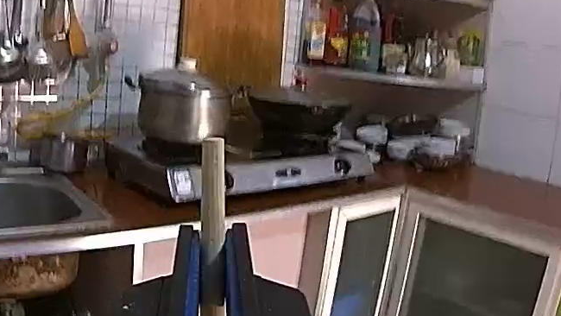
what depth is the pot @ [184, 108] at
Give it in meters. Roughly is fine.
1.31 m
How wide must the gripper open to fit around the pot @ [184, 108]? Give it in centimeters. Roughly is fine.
24 cm
